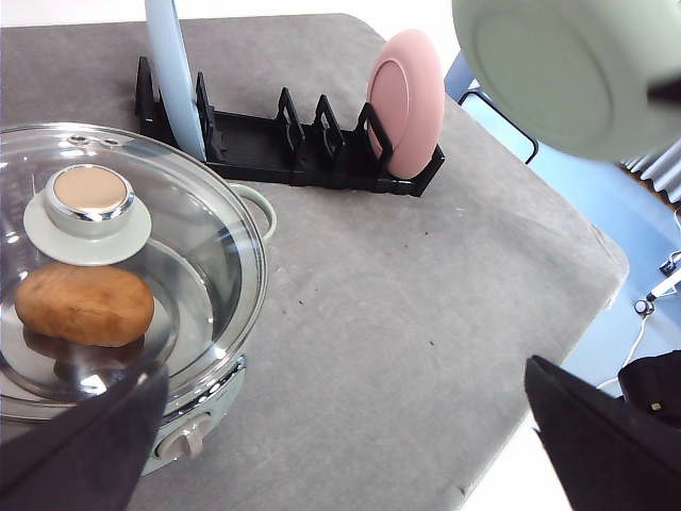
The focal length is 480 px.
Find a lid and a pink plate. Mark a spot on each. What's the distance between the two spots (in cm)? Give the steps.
Lid: at (199, 260), depth: about 45.5 cm
Pink plate: at (405, 93), depth: about 63.0 cm
Difference in the image plane: about 30.3 cm
Depth difference = 63.0 - 45.5 = 17.5 cm
Straight-line distance = sqrt(difference in the image plane^2 + depth difference^2) = sqrt(30.3^2 + 17.5^2) = 35.0 cm
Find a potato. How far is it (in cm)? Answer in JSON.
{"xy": [93, 306], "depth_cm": 34.7}
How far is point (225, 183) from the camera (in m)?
0.42
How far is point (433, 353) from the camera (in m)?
0.57
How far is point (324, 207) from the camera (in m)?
0.67
